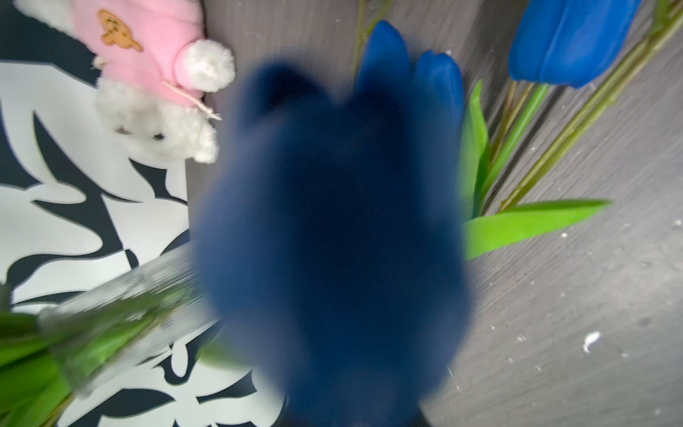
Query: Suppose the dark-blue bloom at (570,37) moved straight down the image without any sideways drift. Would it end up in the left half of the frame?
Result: no
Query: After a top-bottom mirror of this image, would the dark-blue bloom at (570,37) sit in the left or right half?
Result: right
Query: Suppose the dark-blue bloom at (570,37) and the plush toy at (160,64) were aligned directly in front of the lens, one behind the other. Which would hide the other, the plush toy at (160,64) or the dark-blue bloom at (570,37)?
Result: the dark-blue bloom
